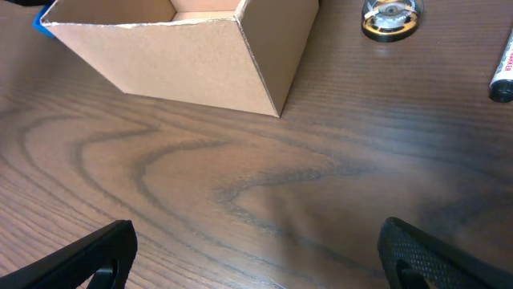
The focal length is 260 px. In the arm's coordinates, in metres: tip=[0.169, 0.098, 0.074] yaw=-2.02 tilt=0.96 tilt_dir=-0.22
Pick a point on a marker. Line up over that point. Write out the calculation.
Marker: pixel (501, 85)
Spot straight below the gripper: (296, 259)
Gap right in the picture ≈ 0.141 m
Gap up in the picture ≈ 0.099 m
Picture right, in the arm's axes = (cos(yaw), sin(yaw)) = (cos(-2.02), sin(-2.02)) = (-0.434, -0.901)
Picture up, in the arm's axes = (-sin(yaw), cos(yaw)) = (0.901, -0.434)
Move = gap right × picture right + gap up × picture up = 0.141 × (-0.434, -0.901) + 0.099 × (0.901, -0.434) = (0.028, -0.170) m
Goal = tip + move = (0.169, 0.098) + (0.028, -0.170) = (0.197, -0.072) m
Length of the move = √(0.028² + (-0.170)²) = 0.172 m
Lined up already (within 0.02 m)? 0.172 ≥ 0.02, so no
